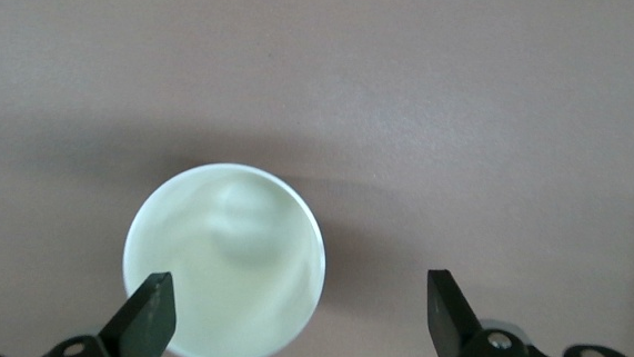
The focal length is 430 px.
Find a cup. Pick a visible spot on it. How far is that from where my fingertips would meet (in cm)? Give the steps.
Where the fingertips would meet: pixel (300, 277), depth ≈ 16.4 cm
Cup: pixel (235, 236), depth ≈ 23.5 cm
Ahead = object depth − fingertip depth = 23.5 − 16.4 = 7.1 cm
Right of the fingertips ≈ -4.0 cm
Down from the fingertips ≈ 0.3 cm
Total distance = √(ahead² + right² + down²) = √(7.1² + (-4.0)² + 0.3²) = 8.2 cm
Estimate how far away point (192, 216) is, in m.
0.222
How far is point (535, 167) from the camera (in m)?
0.248
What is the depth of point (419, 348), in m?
0.241
